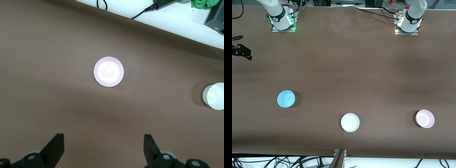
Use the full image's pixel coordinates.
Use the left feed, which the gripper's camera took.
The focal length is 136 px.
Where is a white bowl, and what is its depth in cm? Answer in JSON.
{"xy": [214, 96], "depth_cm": 60.1}
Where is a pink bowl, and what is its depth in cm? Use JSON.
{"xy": [108, 71], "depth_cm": 57.7}
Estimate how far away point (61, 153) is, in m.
0.14
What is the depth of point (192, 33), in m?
0.59
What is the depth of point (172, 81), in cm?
59.9
